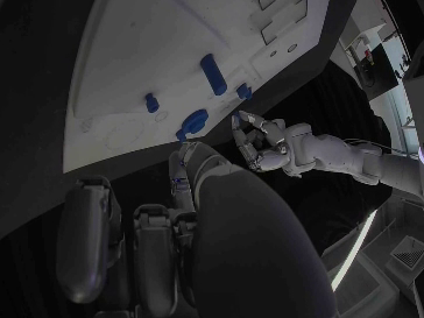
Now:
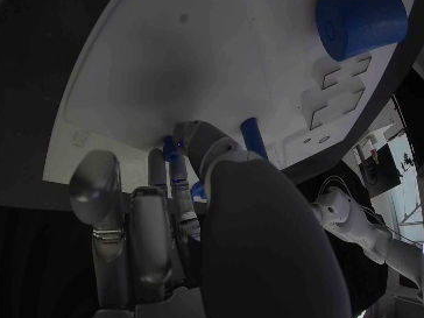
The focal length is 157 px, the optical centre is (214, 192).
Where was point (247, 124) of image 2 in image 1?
[205, 60]
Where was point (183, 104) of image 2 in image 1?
[151, 69]
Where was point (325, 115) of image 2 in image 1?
[278, 29]
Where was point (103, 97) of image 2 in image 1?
[98, 90]
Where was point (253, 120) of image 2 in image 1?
[209, 56]
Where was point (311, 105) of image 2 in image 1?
[258, 25]
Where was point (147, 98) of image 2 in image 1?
[126, 77]
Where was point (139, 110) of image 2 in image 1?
[123, 86]
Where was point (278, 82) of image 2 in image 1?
[222, 19]
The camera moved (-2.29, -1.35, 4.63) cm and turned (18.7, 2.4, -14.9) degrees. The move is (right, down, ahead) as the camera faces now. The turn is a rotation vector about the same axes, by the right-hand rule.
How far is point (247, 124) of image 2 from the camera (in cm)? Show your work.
Same point in image 1: (205, 60)
Lens distortion: too large to triangulate
Depth by eye ≈ 13.0 cm
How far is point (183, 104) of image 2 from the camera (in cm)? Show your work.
Same point in image 1: (151, 69)
Lens distortion: too large to triangulate
Depth by eye ≈ 9.5 cm
